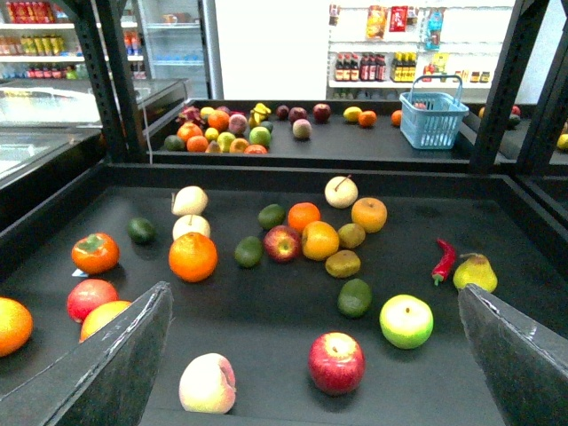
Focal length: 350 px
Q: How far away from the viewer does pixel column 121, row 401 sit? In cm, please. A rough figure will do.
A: 8 centimetres from the camera.
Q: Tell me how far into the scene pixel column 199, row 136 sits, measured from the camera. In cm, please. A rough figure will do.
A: Approximately 132 centimetres.
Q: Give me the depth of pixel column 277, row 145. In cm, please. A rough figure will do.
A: About 142 centimetres from the camera.
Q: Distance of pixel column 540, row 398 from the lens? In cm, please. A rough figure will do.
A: About 7 centimetres.
